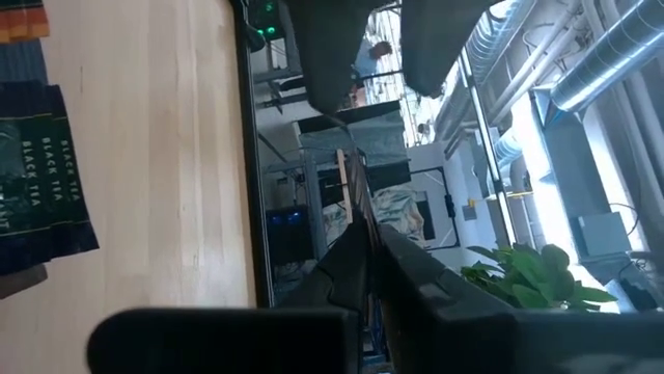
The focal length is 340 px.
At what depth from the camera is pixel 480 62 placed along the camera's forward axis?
374.2 cm

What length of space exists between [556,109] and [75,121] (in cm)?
358.5

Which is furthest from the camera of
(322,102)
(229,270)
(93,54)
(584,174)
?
(584,174)

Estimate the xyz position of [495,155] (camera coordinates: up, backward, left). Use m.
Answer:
(0.361, -3.726, -1.802)

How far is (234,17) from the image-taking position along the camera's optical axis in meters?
0.638

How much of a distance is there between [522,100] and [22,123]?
3.802m

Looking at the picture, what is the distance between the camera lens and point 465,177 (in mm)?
3910

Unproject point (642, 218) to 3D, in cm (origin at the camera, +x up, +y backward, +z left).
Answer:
(-24.0, -258.0, -239.8)

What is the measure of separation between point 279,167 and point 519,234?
257.5 centimetres

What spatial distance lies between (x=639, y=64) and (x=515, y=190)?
1705mm

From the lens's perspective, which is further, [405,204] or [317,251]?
[405,204]

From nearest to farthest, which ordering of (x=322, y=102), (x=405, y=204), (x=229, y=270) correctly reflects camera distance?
(x=322, y=102) < (x=229, y=270) < (x=405, y=204)

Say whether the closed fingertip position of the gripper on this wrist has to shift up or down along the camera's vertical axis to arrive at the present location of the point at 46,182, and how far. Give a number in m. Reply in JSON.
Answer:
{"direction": "up", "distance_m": 0.020}

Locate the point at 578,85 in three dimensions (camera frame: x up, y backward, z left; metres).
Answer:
(0.760, -2.478, -1.825)

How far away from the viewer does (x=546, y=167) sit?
311.8 centimetres

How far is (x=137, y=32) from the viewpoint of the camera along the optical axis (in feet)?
1.073

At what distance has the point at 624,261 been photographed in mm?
2600

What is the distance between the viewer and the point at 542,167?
3.180 metres

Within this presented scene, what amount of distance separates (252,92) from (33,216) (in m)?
0.527

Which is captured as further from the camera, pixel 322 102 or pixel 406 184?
pixel 406 184

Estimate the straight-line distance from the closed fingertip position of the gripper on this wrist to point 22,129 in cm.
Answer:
12.9

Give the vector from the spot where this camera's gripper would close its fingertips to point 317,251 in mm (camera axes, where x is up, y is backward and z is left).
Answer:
(-439, -2299, 121)

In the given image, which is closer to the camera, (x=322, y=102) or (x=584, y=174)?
(x=322, y=102)

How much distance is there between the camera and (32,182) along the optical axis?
0.383 ft

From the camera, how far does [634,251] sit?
2.584m

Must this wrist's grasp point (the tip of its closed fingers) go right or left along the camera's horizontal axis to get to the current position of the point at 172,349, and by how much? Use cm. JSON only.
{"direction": "left", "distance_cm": 2.7}

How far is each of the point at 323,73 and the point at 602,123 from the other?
3.361m
